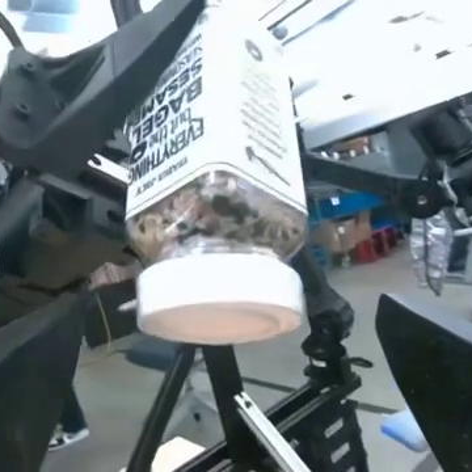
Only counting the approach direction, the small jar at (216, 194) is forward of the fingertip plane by 1.5 centimeters.
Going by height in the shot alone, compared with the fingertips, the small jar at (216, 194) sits higher.
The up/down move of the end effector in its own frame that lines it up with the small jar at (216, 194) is 2.8 centimeters up.
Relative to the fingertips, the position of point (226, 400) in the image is lower.
